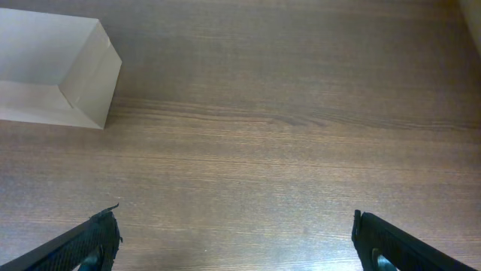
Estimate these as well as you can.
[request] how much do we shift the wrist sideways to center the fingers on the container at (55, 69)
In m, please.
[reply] About 0.22 metres to the left.
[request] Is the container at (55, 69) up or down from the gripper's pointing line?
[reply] You'd move up.
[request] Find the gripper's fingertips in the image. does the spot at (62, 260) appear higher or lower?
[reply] The spot at (62, 260) is lower in the image.
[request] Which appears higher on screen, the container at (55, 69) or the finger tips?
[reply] The container at (55, 69) is higher in the picture.
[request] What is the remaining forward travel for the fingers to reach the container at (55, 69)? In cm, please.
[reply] Approximately 22 centimetres.
